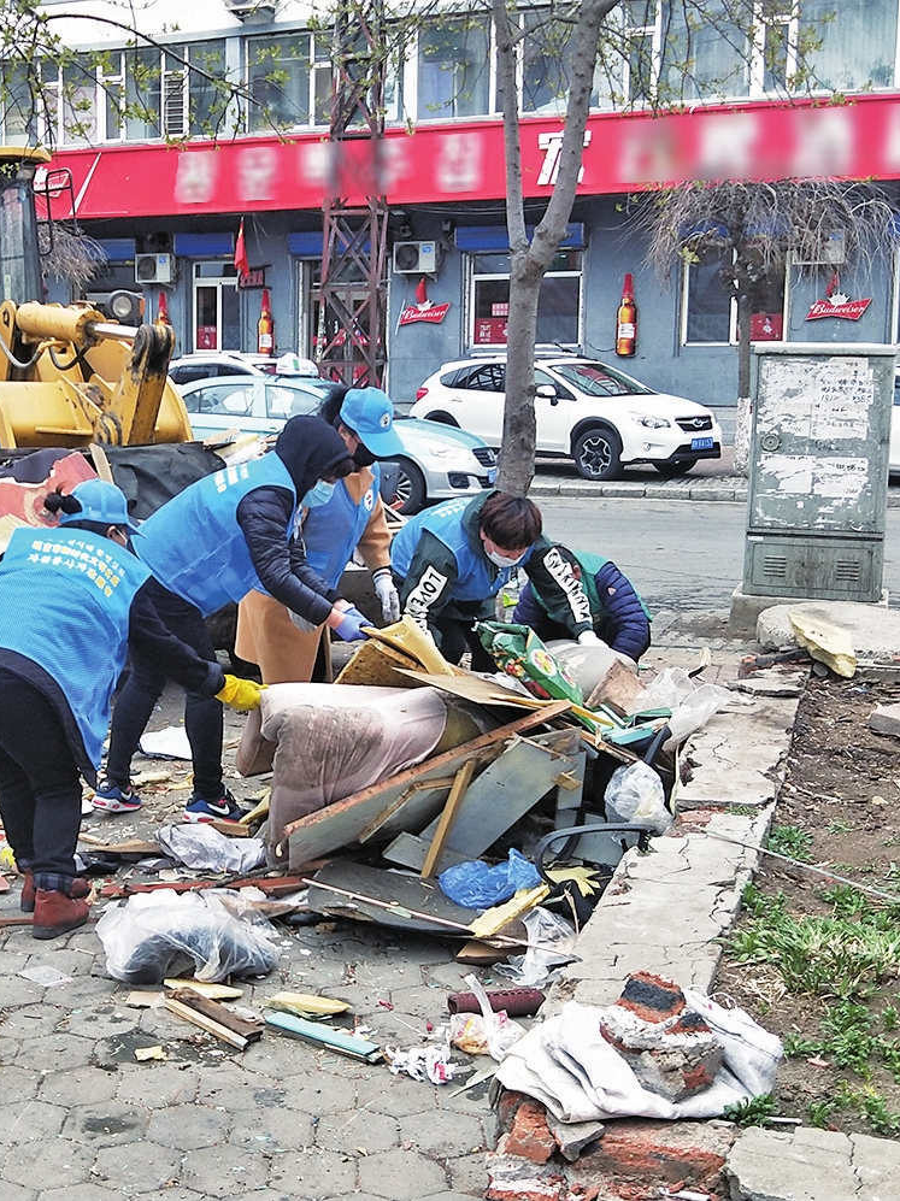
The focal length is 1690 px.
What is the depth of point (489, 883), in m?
5.391
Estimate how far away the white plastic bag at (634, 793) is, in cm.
570.7
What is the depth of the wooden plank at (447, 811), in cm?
550.8
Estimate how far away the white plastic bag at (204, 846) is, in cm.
607.8
